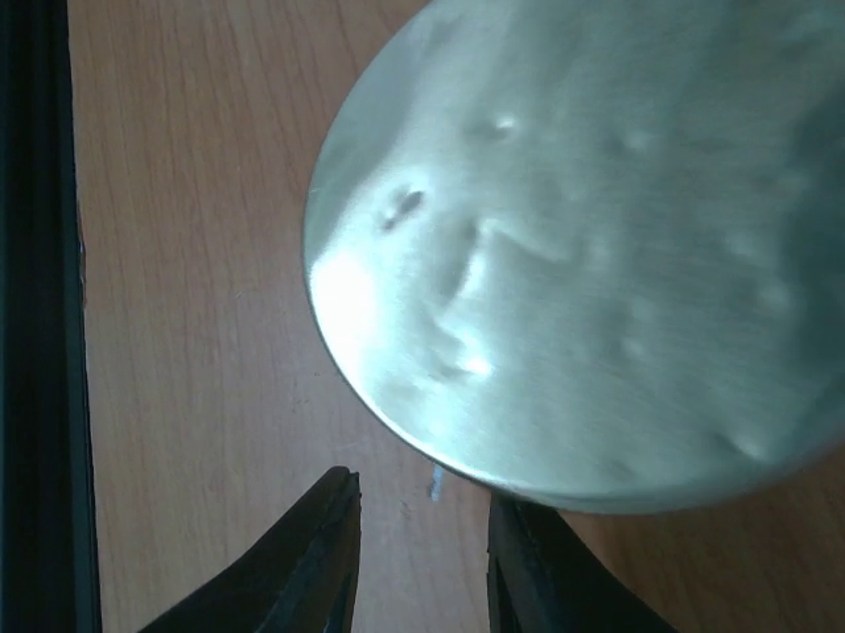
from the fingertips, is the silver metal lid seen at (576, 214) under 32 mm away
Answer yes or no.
No

